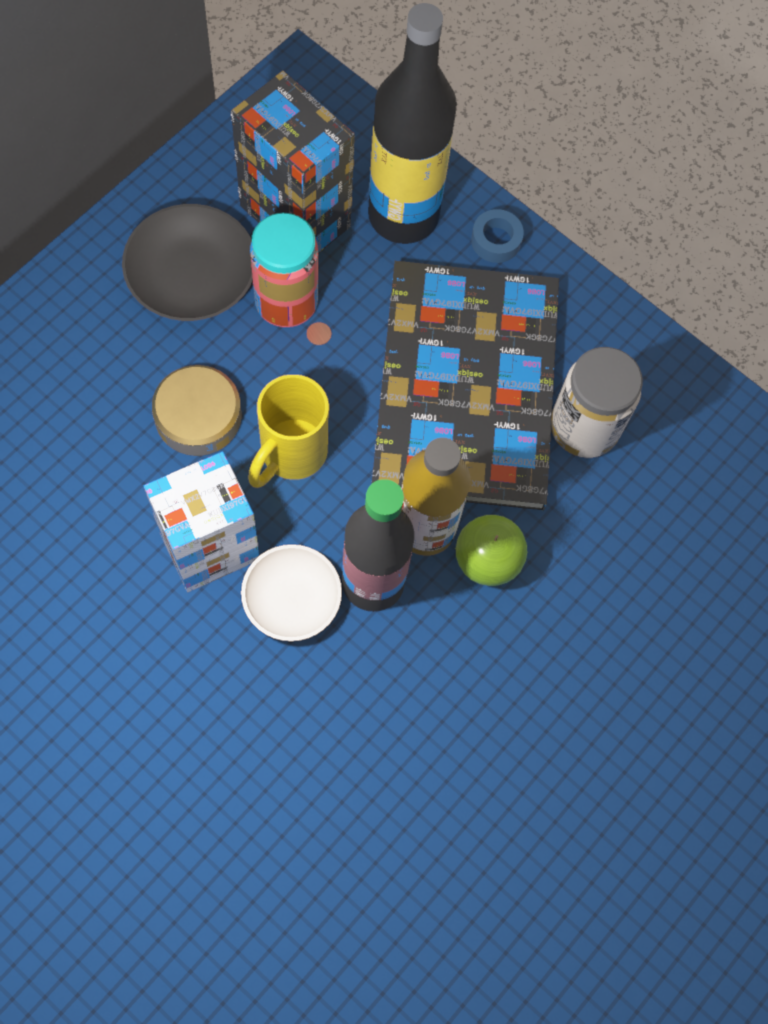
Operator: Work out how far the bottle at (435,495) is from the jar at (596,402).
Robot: 0.19 metres
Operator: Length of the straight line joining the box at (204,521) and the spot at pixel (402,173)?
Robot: 0.40 metres
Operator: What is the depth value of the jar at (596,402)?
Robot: 1.22 metres
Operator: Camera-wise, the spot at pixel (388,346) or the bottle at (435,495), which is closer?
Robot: The bottle at (435,495)
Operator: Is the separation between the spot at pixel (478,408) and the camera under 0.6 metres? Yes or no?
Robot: No
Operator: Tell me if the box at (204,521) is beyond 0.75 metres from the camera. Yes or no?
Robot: Yes
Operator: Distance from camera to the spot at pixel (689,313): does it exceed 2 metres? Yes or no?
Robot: Yes
